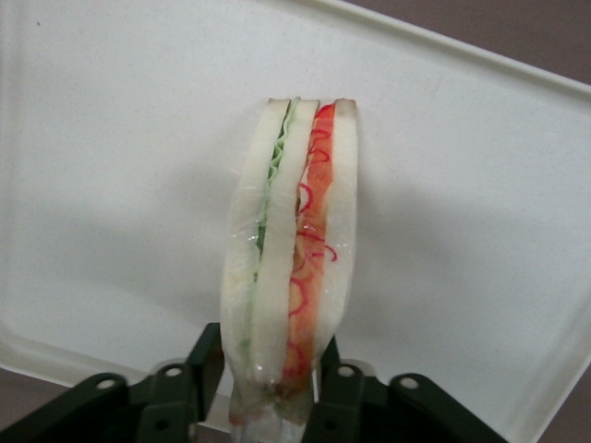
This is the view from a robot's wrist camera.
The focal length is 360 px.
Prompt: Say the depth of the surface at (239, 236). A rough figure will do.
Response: 14 cm.

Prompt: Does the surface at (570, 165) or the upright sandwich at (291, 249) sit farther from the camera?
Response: The surface at (570, 165).

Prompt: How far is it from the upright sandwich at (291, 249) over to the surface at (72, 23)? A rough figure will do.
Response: 17 cm.

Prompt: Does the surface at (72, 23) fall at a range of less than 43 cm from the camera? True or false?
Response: True.

